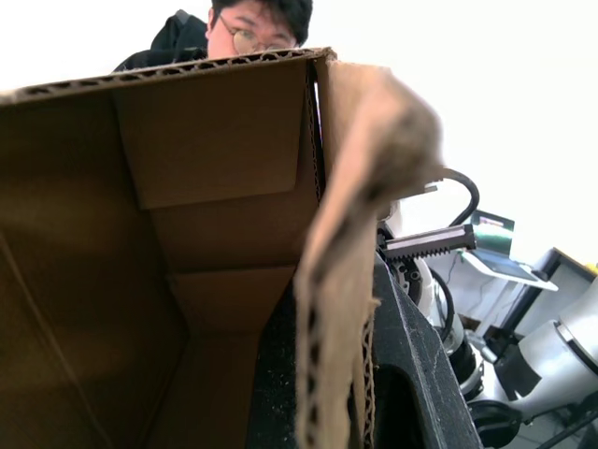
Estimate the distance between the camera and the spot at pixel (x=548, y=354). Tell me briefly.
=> The camera is 0.313 m from the spot at pixel (x=548, y=354).
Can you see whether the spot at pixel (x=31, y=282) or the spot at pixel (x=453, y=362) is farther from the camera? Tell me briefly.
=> The spot at pixel (x=453, y=362).
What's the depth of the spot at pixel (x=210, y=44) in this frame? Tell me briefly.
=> I'd estimate 0.784 m.
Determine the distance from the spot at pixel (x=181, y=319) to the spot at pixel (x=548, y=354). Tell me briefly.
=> About 0.312 m apart.
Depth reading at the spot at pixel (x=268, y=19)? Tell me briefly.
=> 0.731 m, roughly.
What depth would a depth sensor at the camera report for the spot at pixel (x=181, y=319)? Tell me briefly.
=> Looks like 0.170 m.
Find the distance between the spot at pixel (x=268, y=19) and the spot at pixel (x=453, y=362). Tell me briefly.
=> I'd say 0.702 m.
